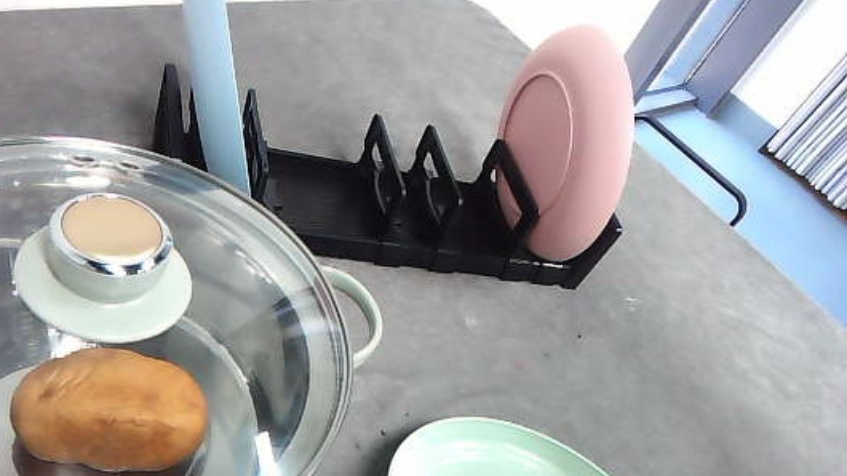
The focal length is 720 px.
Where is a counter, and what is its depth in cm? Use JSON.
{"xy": [496, 350], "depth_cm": 62.5}
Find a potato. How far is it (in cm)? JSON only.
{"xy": [109, 411], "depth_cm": 35.2}
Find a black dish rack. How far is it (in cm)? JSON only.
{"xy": [368, 205], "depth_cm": 67.2}
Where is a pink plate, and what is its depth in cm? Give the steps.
Location: (568, 142)
Edges: (566, 29), (566, 259)
Apparent size = 259 - 29 = 230 px
Real size: about 19.2 cm
Distance from the camera = focal length * real size / apparent size = 720 * 19.2 / 230 = 60.1 cm
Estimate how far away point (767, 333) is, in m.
0.789
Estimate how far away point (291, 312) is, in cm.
39.6
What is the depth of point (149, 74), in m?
0.702
